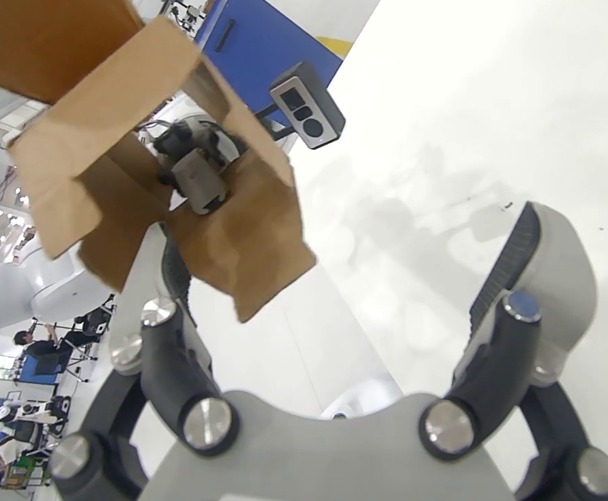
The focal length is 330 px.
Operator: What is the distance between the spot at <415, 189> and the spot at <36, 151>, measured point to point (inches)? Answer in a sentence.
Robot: The segment joining the spot at <415, 189> and the spot at <36, 151> has a length of 14.4 inches.
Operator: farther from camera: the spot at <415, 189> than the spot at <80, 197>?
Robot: yes
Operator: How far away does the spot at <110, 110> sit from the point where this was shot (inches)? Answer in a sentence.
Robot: The range from the camera to the spot at <110, 110> is 4.5 inches.
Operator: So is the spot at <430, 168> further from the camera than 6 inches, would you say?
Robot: yes
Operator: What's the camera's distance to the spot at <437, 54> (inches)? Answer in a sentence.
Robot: The spot at <437, 54> lies at roughly 16.6 inches from the camera.
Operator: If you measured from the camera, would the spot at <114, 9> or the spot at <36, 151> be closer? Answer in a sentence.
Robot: Looking at the spot at <114, 9> and the spot at <36, 151>, what sits nearer the lens is the spot at <36, 151>.
